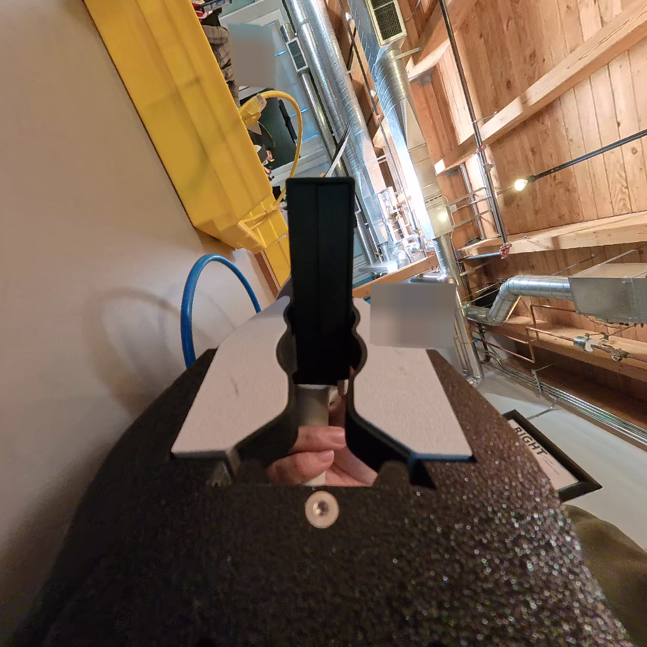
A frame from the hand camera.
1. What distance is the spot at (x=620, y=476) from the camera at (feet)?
7.6
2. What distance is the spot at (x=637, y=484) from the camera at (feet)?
7.3
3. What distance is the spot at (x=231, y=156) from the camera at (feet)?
1.0
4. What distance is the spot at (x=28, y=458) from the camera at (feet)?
0.3
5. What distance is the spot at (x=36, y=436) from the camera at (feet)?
0.3
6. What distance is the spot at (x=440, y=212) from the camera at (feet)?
11.9
